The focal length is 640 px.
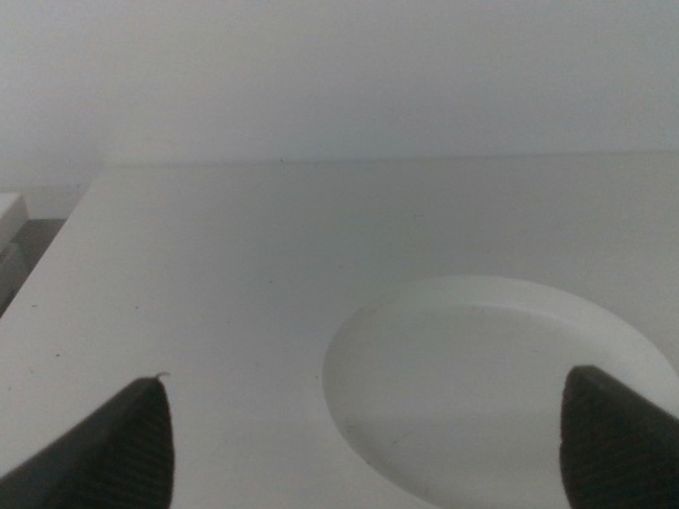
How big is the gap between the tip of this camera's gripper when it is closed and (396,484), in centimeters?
20.2

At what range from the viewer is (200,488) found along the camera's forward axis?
30.7 centimetres

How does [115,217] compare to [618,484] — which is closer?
[618,484]

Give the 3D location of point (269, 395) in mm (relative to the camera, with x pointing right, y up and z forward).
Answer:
(-39, -79, 359)

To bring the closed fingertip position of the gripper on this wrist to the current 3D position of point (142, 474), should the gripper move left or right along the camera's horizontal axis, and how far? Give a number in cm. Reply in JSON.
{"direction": "left", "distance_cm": 3.7}

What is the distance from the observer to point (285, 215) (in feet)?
1.796

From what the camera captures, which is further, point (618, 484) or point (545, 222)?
point (545, 222)

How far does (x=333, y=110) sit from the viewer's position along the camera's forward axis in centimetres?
61.7

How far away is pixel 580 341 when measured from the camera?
0.389 meters

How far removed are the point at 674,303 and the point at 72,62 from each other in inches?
20.95

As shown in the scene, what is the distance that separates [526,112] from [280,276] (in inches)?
12.43

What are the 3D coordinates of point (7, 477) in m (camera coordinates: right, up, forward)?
(-0.043, -0.029, 0.084)

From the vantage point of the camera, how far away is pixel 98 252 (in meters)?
0.501

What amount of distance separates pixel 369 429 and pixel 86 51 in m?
0.441

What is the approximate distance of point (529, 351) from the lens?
0.386 m

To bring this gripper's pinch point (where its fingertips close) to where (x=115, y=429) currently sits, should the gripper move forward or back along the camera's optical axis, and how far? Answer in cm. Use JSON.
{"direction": "back", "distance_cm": 2.4}

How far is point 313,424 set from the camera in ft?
1.116

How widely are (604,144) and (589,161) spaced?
33 mm

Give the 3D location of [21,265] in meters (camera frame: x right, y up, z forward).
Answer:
(-0.282, -0.009, 0.575)

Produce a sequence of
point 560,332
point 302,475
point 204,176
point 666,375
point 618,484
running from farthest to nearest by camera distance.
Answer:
point 204,176 > point 560,332 > point 666,375 > point 302,475 > point 618,484

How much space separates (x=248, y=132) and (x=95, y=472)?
0.561m

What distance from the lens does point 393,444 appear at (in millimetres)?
326

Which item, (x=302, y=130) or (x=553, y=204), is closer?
(x=553, y=204)

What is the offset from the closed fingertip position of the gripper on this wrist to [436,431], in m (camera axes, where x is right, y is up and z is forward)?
(0.045, -0.061, 0.213)

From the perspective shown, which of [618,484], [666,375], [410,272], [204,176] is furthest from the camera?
[204,176]

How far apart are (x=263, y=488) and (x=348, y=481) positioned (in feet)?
0.133

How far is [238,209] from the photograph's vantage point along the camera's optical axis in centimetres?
55.7
